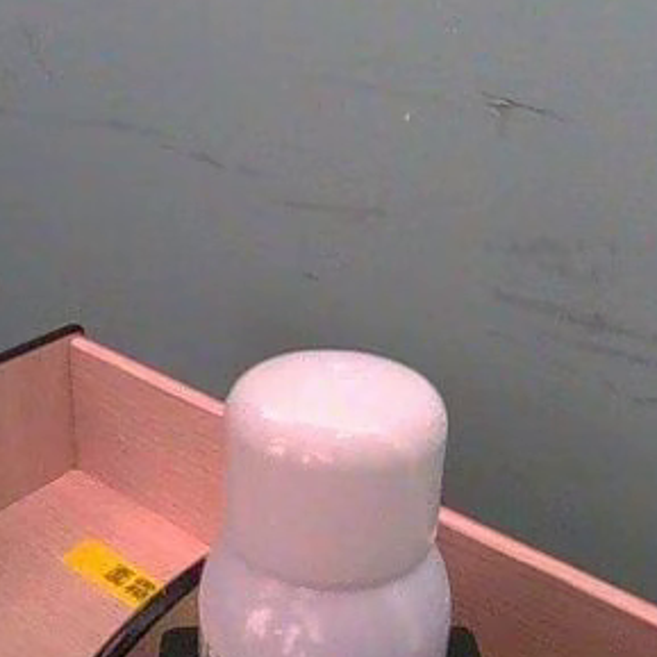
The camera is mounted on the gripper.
### Judging by the image, how wide do you think the lid is?
31 mm

